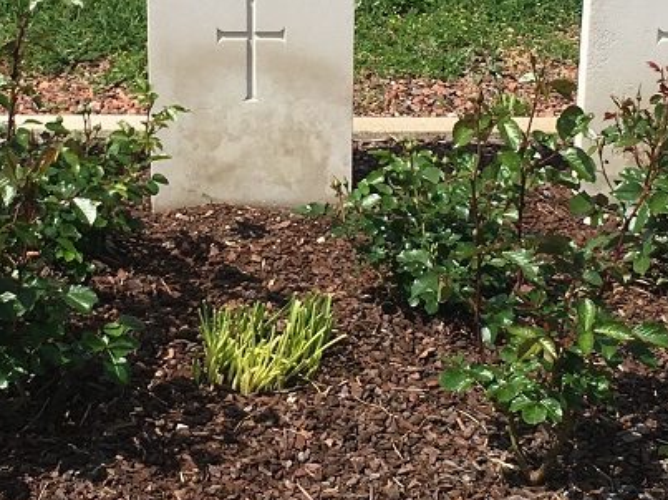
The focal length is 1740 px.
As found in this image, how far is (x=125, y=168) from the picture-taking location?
566 cm

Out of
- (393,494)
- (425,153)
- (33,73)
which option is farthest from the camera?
(33,73)

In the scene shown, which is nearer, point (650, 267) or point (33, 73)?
point (650, 267)

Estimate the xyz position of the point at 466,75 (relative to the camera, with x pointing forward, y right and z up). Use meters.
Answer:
(7.53, 0.57, 0.75)

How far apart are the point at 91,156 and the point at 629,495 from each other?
207 centimetres

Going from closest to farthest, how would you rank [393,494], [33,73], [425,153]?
1. [393,494]
2. [425,153]
3. [33,73]

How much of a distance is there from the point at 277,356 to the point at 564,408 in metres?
0.94

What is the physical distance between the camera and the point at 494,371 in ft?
14.2

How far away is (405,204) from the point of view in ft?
17.2

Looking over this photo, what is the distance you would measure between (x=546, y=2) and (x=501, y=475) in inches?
158

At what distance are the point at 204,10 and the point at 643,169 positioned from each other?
1.53m

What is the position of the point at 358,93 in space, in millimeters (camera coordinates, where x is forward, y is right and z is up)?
(7341, 103, 657)

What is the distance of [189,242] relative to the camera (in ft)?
18.9

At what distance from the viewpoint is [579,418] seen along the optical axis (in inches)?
186

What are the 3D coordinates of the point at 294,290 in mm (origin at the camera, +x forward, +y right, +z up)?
(5454, -125, -127)

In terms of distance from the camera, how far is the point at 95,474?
4514 mm

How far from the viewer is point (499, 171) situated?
5.09 m

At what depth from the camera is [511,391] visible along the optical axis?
4.23 metres

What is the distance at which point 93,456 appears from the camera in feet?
15.0

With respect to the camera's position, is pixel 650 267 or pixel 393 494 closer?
pixel 393 494

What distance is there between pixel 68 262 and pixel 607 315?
1560mm

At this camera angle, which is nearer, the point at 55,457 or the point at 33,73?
the point at 55,457

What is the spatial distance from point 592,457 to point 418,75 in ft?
10.3
